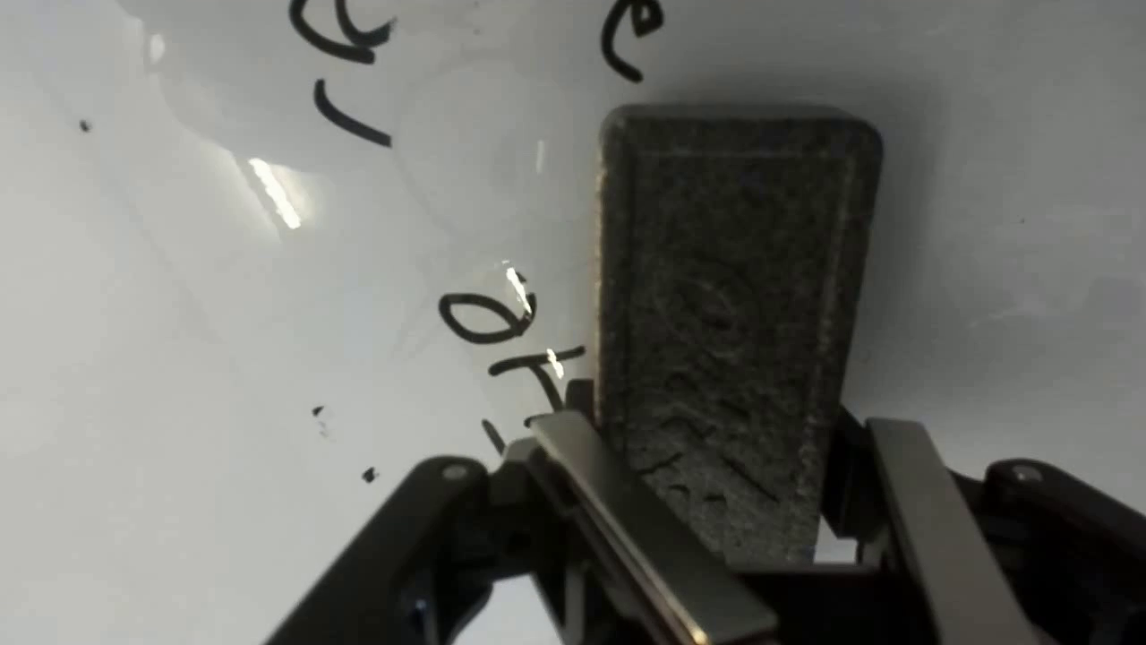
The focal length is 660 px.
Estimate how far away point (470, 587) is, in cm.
11.2
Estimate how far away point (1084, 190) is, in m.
0.143
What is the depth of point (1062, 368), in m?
0.161
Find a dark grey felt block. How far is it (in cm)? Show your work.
Location: (738, 186)
Edges: (598, 333), (849, 339)
Apparent size = √((849 - 598)² + (339 - 333)²) = 251 px
Physical size ≈ 4.9 cm
Distance = focal length · physical size / apparent size = 660 · 4.9 / 251 = 12.9 cm
